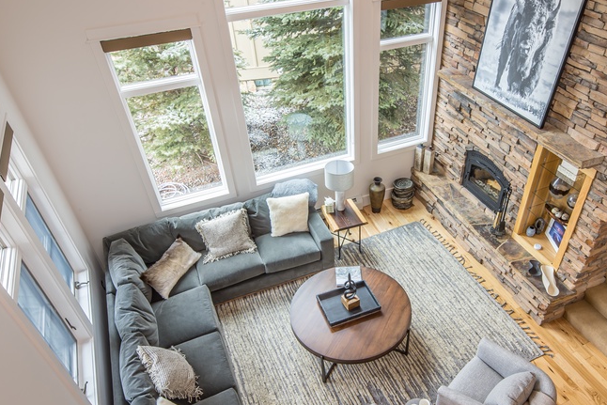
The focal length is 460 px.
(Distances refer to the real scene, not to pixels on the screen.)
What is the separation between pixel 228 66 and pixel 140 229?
72.8 inches

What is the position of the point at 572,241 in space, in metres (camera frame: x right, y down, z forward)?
(2.56, 0.37, 4.06)

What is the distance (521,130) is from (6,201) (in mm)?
4090

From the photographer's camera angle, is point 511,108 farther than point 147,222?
No

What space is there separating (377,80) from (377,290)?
2.47 metres

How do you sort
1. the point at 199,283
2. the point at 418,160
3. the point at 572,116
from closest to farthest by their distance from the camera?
the point at 572,116 < the point at 199,283 < the point at 418,160

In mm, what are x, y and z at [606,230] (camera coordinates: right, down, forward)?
(2687, 242, 3765)

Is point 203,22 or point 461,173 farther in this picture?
point 461,173

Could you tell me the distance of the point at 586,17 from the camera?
3.50 metres

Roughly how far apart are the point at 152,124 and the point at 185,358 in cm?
232

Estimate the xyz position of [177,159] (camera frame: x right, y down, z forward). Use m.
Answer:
(-1.30, -0.43, 5.13)

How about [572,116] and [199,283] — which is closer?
[572,116]

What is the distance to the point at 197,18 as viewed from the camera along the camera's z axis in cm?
437

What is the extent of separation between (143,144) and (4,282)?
7.77ft

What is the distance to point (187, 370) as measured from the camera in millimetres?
3686

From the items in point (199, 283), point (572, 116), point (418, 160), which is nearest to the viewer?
point (572, 116)

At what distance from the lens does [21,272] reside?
3.10 metres

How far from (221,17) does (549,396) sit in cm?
415

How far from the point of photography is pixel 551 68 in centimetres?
384

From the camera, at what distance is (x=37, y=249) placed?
3200mm

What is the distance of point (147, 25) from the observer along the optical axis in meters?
4.26

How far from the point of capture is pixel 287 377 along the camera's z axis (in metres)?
4.12

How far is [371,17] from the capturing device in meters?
4.92
